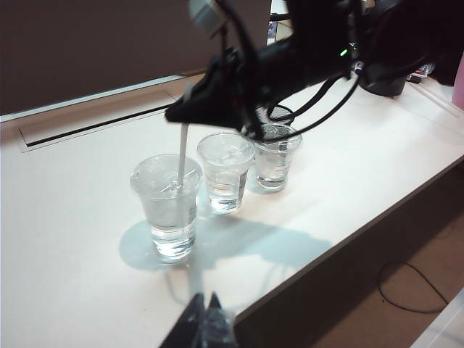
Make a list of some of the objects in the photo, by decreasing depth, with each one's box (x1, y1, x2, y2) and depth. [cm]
clear plastic cup: [254, 123, 302, 191]; 59.4 cm
clear plastic cup: [197, 133, 254, 214]; 52.6 cm
clear plastic cup: [130, 154, 203, 262]; 43.4 cm

